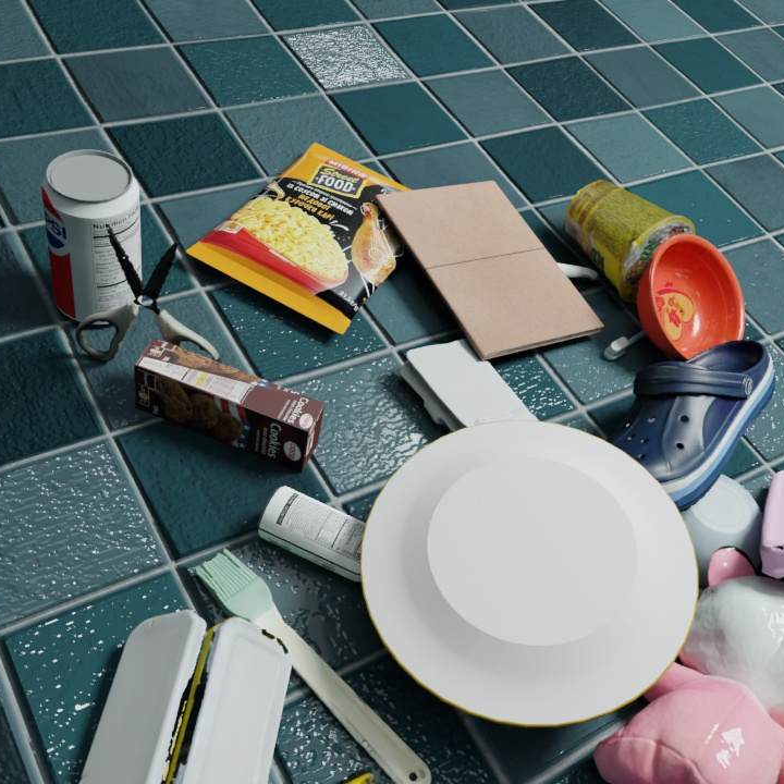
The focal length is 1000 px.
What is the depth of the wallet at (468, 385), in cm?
85.2
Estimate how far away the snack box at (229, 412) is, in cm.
77.3
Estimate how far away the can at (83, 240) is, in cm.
80.0
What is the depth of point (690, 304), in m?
0.933
